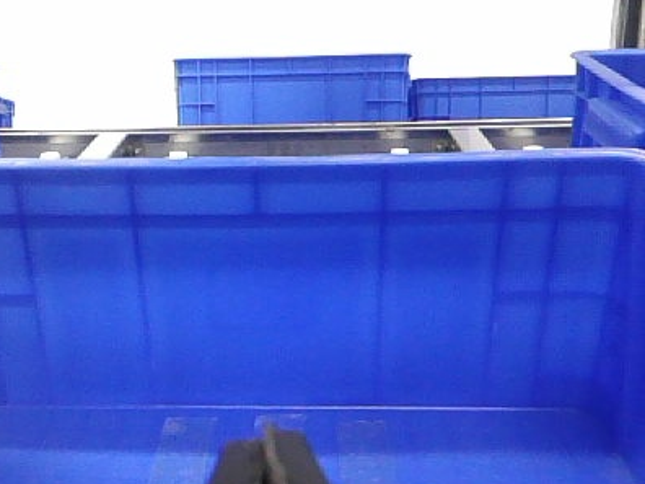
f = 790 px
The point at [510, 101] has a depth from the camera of one hundred sixty-three centimetres.
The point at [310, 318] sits forty-six centimetres from the camera.
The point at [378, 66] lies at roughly one hundred thirty-six centimetres from the camera.
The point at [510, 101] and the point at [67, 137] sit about ninety-three centimetres from each other.
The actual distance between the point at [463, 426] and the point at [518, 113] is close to one hundred twenty-six centimetres.
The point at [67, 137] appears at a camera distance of one hundred four centimetres.
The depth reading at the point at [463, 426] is forty-six centimetres.
